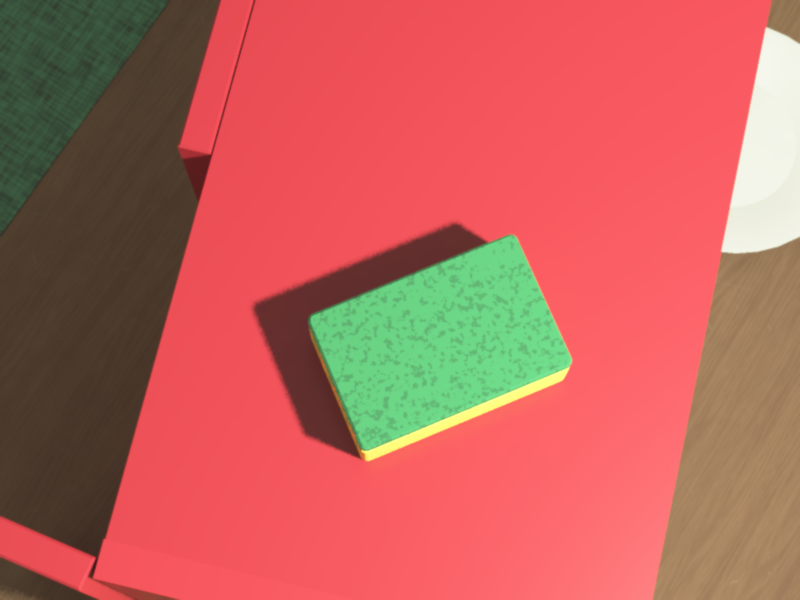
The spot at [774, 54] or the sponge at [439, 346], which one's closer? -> sponge at [439, 346]
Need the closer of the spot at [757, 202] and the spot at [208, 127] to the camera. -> spot at [208, 127]
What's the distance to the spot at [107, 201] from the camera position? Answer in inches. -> 53.4
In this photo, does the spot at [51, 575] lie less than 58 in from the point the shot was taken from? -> Yes.
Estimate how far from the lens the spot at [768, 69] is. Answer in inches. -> 54.3
